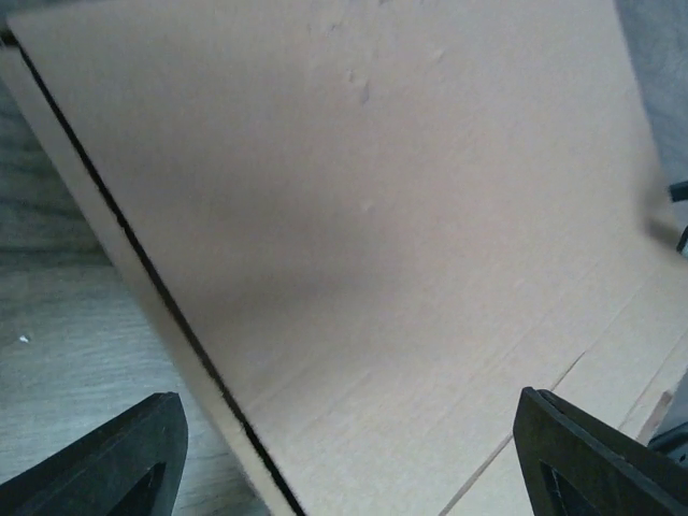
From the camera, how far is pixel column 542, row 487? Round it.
8 cm.
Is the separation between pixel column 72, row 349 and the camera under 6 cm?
Nope.
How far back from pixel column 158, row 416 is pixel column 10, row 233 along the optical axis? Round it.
6 cm.
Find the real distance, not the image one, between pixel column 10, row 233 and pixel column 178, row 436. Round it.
10 cm.
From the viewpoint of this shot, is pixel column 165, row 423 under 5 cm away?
Nope.
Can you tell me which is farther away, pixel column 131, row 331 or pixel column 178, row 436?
Pixel column 131, row 331.
